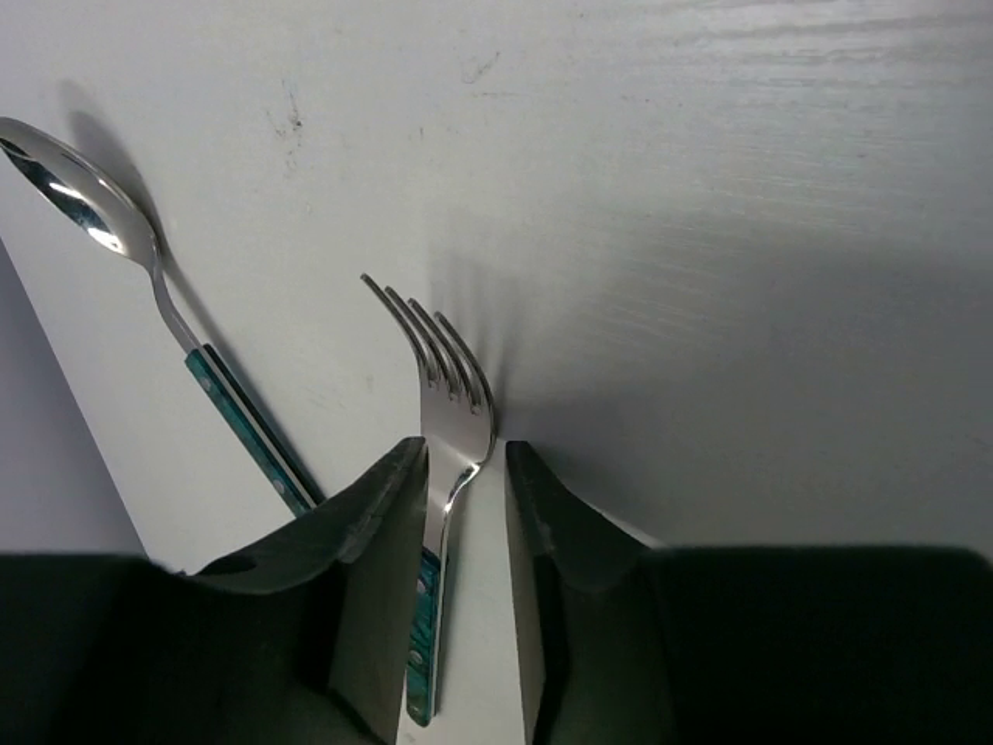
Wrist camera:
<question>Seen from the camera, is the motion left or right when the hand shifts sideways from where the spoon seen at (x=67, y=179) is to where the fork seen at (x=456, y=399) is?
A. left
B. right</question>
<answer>B. right</answer>
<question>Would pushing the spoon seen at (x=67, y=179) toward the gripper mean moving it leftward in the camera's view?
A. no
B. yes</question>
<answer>A. no</answer>
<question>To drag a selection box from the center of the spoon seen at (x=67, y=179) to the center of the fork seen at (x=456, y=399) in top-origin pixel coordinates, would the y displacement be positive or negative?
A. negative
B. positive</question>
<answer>B. positive</answer>
